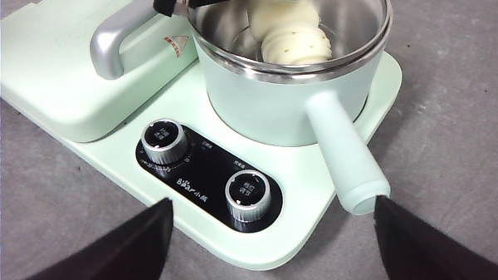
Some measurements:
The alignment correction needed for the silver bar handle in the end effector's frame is 128 mm left and 28 mm up.
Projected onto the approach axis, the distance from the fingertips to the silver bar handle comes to 199 mm.
